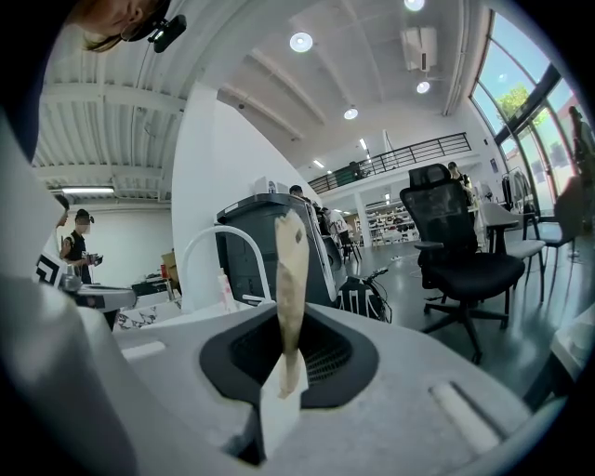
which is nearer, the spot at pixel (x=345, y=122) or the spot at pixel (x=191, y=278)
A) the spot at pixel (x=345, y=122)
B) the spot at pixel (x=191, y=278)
B)
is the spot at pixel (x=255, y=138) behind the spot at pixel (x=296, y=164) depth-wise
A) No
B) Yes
A)
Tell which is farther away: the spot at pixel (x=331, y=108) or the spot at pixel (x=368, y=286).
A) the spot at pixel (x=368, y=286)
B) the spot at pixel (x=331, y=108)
B)
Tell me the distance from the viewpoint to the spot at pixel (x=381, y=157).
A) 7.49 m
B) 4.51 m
B)
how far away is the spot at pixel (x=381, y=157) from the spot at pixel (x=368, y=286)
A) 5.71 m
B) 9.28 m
A)
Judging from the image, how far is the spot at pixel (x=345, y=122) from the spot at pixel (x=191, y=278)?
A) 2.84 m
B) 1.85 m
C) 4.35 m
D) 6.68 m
D)
